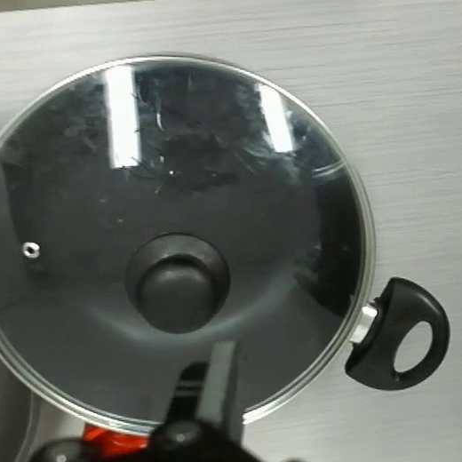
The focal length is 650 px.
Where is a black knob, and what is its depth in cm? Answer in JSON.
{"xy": [176, 267], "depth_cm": 35.7}
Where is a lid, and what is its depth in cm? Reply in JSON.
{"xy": [168, 227], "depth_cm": 37.7}
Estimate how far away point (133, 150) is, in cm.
36.3
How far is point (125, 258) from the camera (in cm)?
38.4
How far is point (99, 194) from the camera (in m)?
0.369
